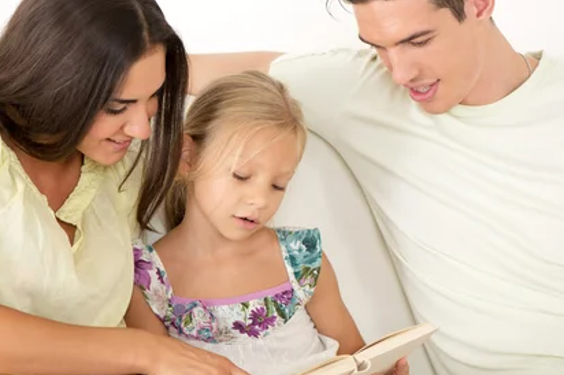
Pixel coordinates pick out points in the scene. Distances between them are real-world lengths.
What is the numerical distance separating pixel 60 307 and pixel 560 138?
109 cm

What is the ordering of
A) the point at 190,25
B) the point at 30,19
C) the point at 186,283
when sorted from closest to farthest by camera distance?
the point at 30,19, the point at 186,283, the point at 190,25

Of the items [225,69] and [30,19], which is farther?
[225,69]

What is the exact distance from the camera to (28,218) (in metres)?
1.77

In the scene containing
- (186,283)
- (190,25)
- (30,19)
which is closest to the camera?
(30,19)

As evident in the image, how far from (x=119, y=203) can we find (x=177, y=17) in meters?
0.97

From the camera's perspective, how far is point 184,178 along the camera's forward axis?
219 centimetres

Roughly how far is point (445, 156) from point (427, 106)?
0.12 metres

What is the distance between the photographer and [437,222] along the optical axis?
2277 mm

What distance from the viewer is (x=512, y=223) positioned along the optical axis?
7.35ft

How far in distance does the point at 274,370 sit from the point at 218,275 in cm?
23

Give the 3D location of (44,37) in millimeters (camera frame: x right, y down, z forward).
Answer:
(-391, -247, 1751)

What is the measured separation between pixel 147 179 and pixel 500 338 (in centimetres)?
79

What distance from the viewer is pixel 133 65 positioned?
1.77m

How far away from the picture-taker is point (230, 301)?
215 centimetres

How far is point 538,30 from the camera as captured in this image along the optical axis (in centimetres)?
313

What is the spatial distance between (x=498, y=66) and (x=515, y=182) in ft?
0.83

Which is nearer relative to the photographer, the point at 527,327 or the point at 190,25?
the point at 527,327

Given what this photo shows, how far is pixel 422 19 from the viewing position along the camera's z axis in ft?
7.10

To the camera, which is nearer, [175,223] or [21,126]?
[21,126]

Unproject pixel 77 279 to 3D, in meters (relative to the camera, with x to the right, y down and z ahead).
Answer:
(-0.35, 0.16, 1.83)

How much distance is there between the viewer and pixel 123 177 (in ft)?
6.87

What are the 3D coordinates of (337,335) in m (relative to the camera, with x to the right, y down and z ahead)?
(0.12, 0.31, 2.24)
